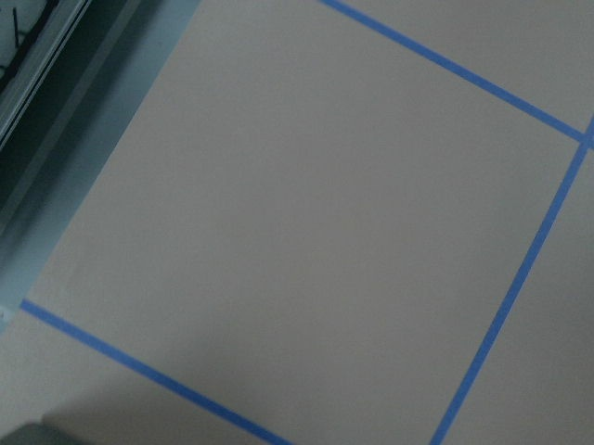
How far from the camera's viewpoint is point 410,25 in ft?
1.367

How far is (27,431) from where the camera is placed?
362mm

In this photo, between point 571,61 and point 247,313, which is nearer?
point 247,313

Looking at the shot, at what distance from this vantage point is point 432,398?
0.402 meters

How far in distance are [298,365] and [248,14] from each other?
333 mm

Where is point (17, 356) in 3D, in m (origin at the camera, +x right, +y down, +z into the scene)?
(-0.251, 0.119, 0.384)

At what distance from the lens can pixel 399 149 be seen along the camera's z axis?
41.0cm

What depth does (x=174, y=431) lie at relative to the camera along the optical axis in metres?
0.389

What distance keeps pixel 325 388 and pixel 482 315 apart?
0.535ft

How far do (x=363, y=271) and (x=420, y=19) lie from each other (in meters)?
0.250

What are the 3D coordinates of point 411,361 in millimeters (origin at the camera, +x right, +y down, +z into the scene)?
(107, 128, 402)

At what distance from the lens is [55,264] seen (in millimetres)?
390

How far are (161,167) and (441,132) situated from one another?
0.874 ft

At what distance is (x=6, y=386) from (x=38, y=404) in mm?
33

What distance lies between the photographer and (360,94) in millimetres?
410

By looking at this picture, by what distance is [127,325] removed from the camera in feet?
1.282

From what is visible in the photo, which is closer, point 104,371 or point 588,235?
point 104,371

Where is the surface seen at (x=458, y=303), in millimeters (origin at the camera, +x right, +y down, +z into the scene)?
(153, 75, 407)

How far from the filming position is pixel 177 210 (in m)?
0.396

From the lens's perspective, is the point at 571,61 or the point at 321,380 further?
the point at 571,61

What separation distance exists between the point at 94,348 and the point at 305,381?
194mm
